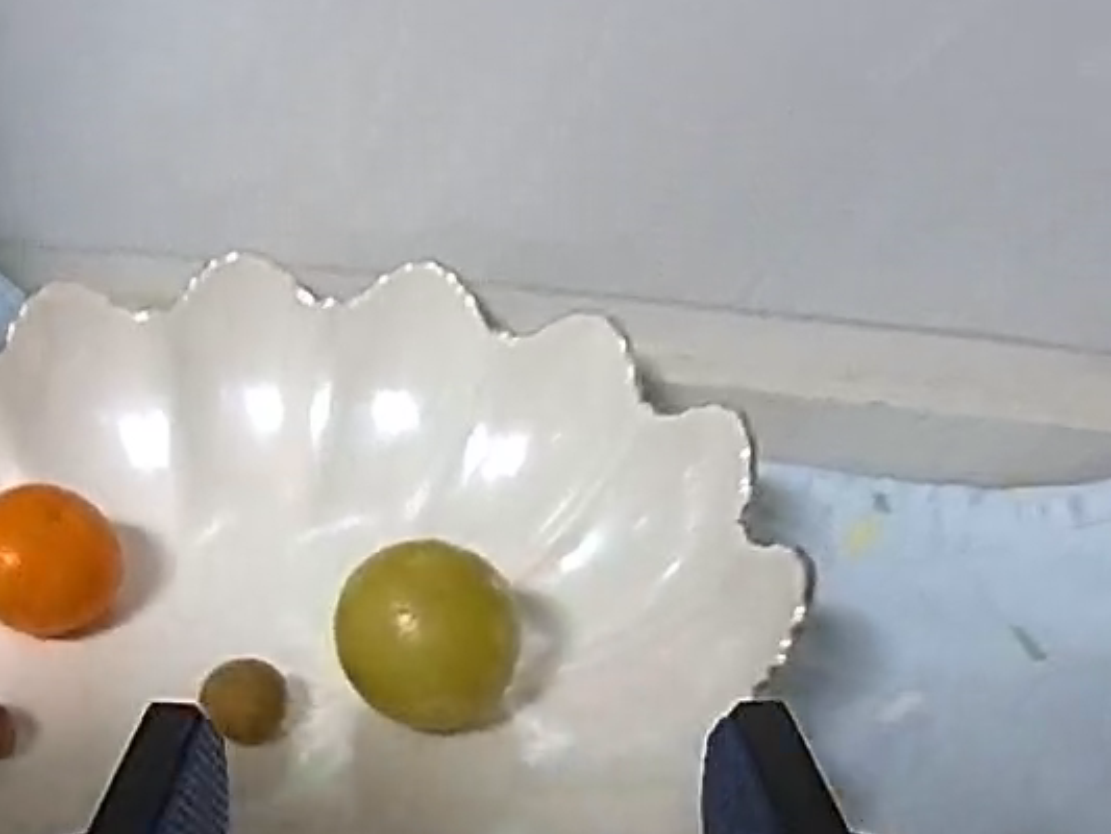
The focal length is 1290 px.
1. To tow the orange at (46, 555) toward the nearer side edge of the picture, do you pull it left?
yes
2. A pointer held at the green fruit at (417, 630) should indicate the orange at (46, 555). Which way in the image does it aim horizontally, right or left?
left
